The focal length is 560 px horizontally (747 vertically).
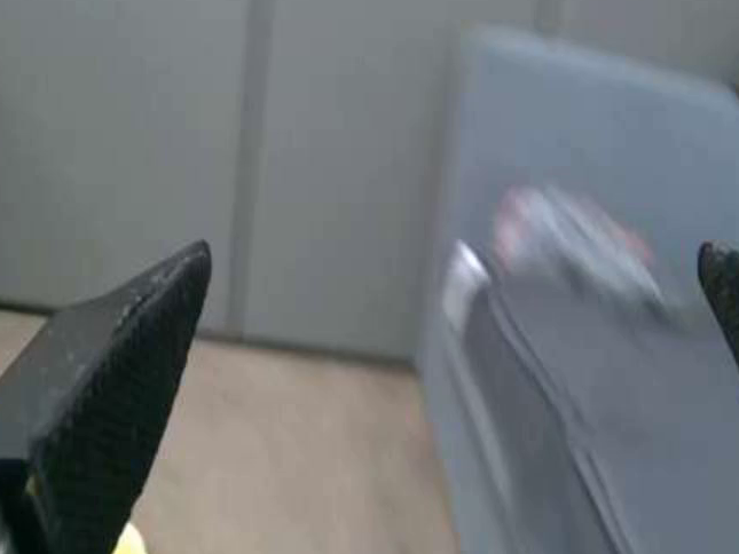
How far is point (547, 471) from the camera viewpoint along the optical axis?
1.658 ft

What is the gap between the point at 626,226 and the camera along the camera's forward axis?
105.6 cm

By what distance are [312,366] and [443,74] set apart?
0.563m

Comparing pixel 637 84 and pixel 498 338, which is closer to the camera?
pixel 498 338

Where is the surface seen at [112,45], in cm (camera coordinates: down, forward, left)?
(-34.4, 112.0, 50.4)

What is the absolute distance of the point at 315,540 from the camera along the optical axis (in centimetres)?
83.3

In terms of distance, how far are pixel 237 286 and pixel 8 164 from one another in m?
0.485

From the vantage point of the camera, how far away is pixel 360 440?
107.2 cm

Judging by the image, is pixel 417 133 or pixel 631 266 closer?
pixel 631 266

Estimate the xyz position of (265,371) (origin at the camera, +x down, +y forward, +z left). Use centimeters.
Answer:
(14.9, 121.4, 22.0)

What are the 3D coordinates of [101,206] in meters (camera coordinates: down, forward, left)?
(-0.113, 1.209, 0.562)

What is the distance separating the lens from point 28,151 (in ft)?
3.809

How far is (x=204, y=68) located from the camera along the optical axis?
114.6 cm

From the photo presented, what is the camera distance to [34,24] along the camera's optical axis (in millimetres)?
1096

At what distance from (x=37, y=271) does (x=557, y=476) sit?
3.795 feet

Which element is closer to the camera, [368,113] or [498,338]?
[498,338]

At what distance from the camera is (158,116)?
1.166m

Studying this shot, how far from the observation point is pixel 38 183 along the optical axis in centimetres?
118.2

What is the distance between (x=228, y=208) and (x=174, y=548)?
1.963 feet

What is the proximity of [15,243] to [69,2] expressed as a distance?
1.306 feet

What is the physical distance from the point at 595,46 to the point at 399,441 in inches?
29.52
